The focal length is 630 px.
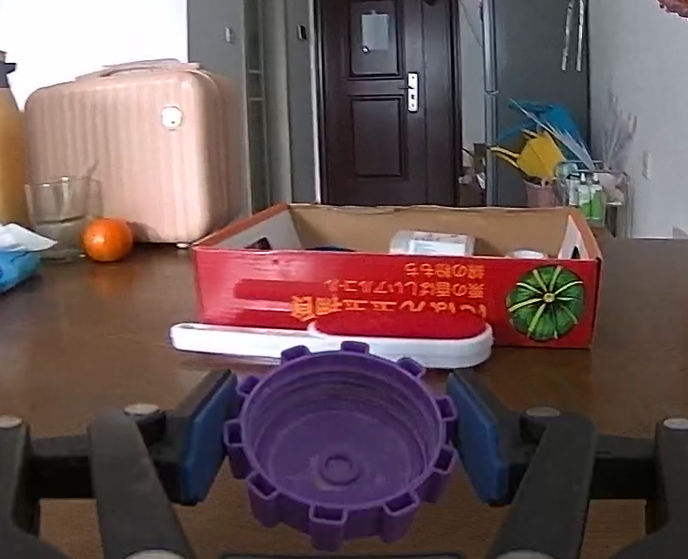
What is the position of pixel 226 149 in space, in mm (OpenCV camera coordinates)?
(-161, -175, 837)

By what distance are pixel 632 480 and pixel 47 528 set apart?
269 mm

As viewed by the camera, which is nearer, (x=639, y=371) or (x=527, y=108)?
(x=639, y=371)

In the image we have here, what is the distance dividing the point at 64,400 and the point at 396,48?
15.696ft

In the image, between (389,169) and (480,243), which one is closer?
(480,243)

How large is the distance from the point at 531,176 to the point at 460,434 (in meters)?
2.826

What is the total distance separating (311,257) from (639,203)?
73.03 inches

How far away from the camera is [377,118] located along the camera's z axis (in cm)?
493.4

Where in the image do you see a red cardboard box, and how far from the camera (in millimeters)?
[400, 295], 473 millimeters

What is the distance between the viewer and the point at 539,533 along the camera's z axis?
0.065 metres

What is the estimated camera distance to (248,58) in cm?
381.7

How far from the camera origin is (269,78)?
13.893ft

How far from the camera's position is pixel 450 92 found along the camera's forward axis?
4.750 meters

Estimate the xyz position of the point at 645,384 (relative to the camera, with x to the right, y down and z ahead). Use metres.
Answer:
(0.202, 0.073, 0.388)

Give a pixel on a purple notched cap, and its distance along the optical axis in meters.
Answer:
(341, 449), 0.130 meters

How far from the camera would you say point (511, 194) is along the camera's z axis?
10.425 feet

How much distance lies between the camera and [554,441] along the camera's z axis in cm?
8.9

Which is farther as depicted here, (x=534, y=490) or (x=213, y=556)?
(x=213, y=556)

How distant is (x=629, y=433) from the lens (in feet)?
1.085
